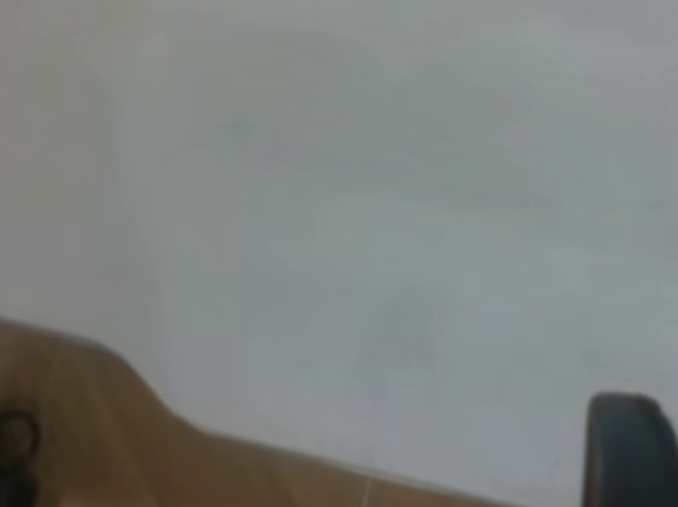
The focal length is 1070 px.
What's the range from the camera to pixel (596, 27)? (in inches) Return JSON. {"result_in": 20.6}
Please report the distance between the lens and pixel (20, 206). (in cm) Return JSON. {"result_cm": 52.4}
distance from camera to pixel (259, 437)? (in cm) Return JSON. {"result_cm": 47.3}
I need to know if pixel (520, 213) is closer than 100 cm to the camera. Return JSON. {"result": true}
